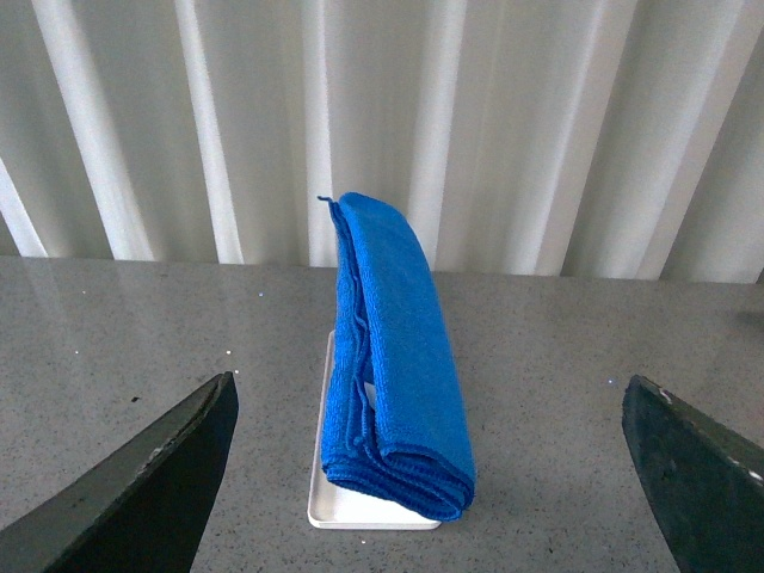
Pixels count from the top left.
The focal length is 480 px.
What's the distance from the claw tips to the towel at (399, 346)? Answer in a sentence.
The gap is 23.1 centimeters.
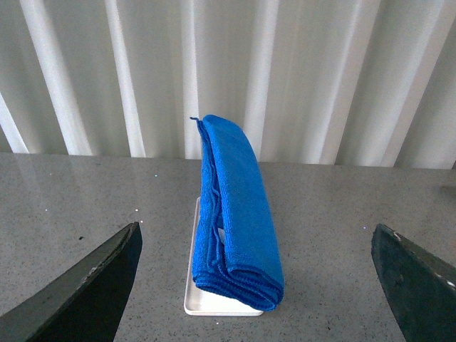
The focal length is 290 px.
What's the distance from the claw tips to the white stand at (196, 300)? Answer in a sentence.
The gap is 32.0 centimeters.
